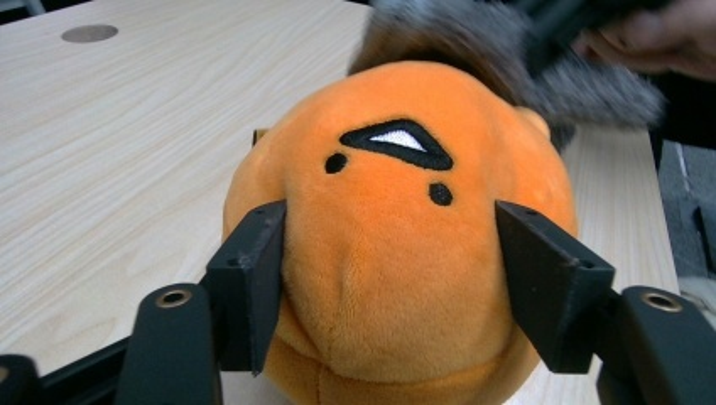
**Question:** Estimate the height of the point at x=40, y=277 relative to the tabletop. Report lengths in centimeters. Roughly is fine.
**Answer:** 0

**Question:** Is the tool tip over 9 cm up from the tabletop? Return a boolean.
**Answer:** False.

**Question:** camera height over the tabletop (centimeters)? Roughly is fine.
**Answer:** 15

